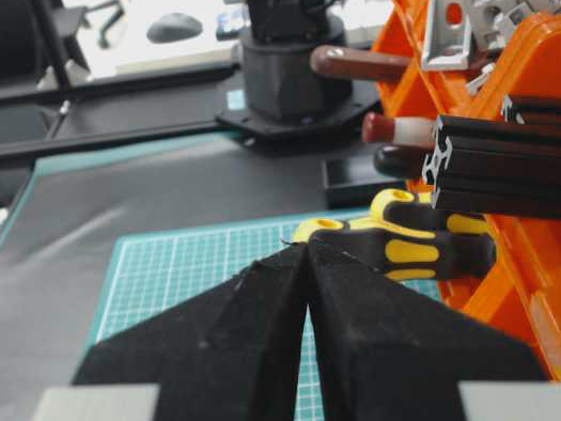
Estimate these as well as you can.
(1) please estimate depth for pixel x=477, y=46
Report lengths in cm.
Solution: 27.6
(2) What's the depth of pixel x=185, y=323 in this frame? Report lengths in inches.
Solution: 3.5
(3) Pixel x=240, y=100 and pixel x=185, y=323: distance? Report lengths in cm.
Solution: 70.8
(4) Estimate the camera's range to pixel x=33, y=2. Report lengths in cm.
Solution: 83.5
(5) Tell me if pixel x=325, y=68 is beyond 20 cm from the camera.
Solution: yes
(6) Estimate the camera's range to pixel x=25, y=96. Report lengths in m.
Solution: 0.916
